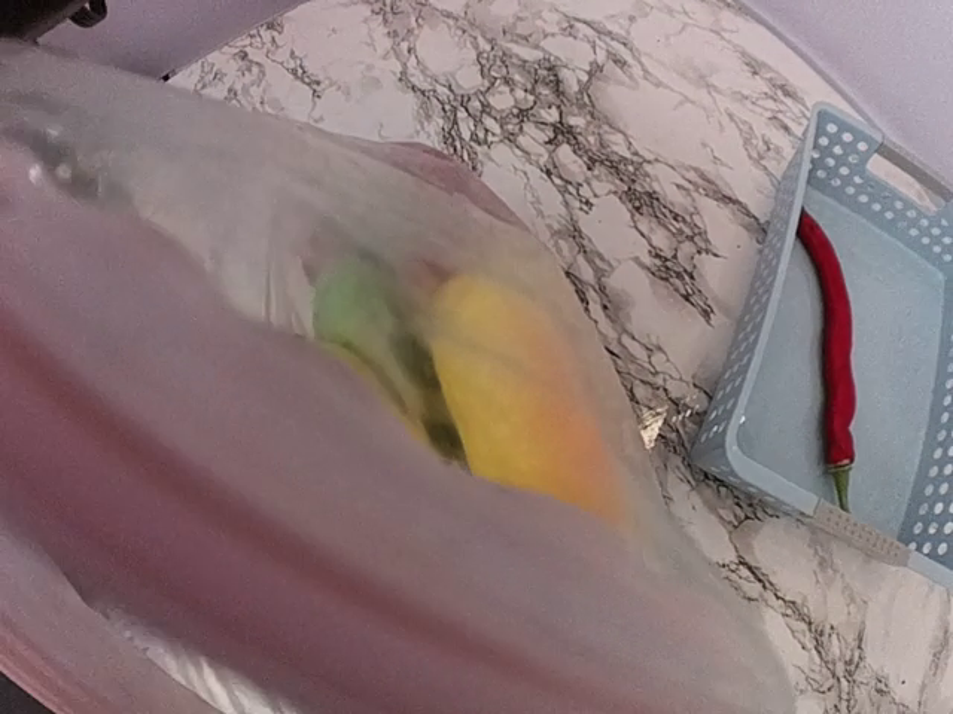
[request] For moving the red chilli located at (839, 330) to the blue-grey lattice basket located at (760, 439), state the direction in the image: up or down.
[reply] down
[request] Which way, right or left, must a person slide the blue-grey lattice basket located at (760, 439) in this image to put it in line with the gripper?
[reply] left
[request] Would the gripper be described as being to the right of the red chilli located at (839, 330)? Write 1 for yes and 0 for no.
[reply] 0
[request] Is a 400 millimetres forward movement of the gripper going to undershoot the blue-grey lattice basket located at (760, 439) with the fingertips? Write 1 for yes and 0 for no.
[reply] 0
